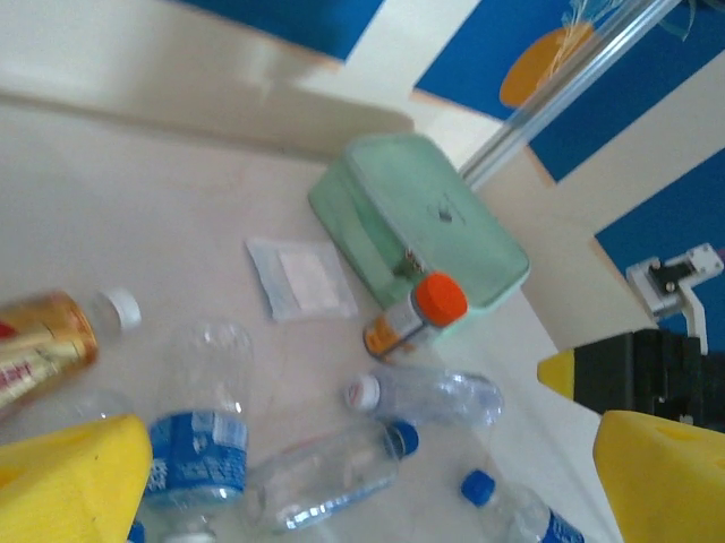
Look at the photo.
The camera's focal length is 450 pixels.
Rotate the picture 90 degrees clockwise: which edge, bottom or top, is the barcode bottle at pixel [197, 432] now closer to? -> Top
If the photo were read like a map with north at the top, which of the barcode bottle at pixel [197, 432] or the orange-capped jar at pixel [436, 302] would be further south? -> The barcode bottle
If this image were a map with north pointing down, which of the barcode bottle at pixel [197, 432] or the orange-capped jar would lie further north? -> The barcode bottle
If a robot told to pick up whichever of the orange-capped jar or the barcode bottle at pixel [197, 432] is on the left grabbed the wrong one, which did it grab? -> The orange-capped jar
